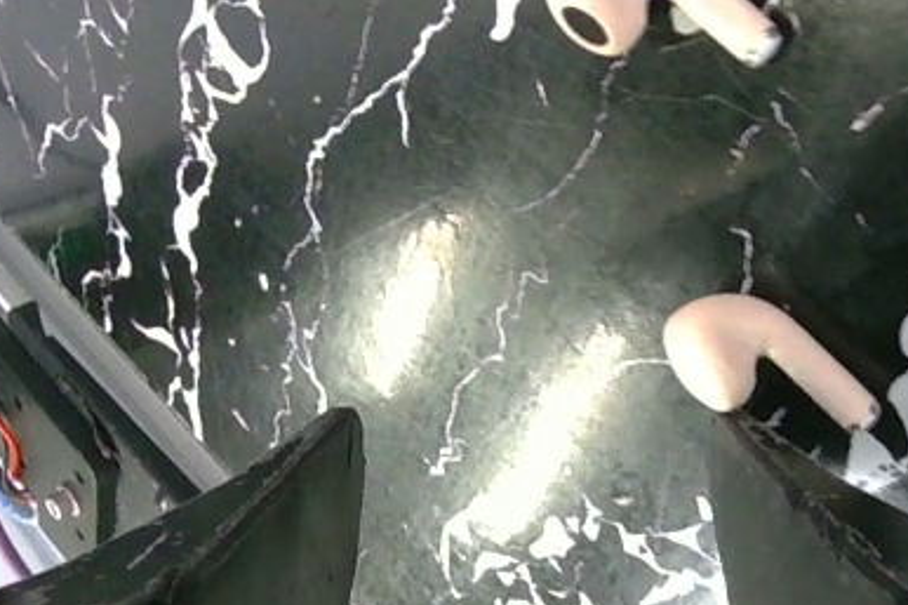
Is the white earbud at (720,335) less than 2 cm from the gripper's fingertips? no
